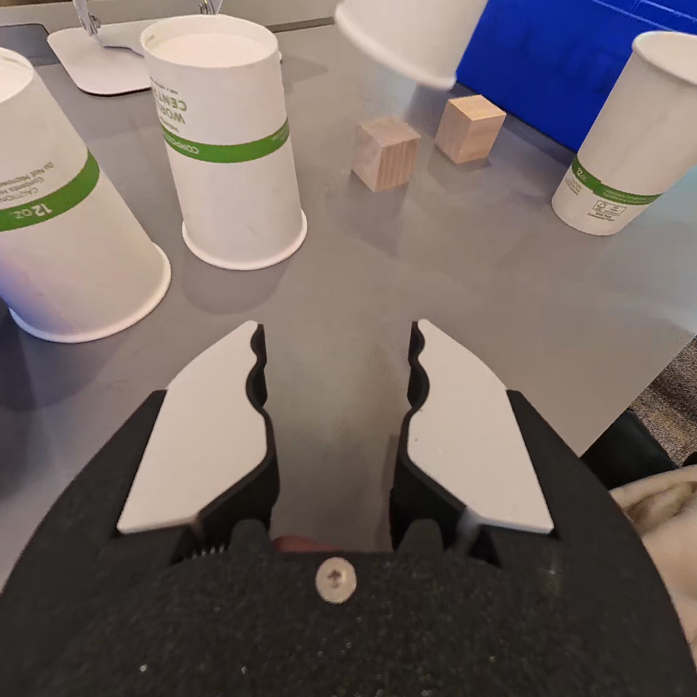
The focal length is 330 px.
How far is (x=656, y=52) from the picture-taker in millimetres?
228

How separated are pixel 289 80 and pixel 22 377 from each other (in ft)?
1.296

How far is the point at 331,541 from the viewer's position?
0.151 metres

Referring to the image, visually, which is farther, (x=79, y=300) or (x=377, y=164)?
(x=377, y=164)

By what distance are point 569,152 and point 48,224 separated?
445 millimetres

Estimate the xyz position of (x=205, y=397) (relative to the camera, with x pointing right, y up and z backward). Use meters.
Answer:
(-0.038, -0.013, -0.087)

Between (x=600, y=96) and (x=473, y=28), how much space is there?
19.6 centimetres

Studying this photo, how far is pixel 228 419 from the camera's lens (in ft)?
0.264

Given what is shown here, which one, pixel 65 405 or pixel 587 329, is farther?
pixel 587 329

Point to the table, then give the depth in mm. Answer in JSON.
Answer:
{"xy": [374, 294], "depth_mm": 229}

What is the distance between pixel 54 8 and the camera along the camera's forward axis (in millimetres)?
417

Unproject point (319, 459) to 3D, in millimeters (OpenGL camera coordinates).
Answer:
(-15, -56, -169)

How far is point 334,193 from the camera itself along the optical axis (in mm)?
281

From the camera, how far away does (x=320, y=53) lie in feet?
1.394

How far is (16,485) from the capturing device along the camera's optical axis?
0.148m

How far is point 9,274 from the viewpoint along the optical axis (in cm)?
14.9

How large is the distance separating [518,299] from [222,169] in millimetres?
207

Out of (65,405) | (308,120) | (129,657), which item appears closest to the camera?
(129,657)
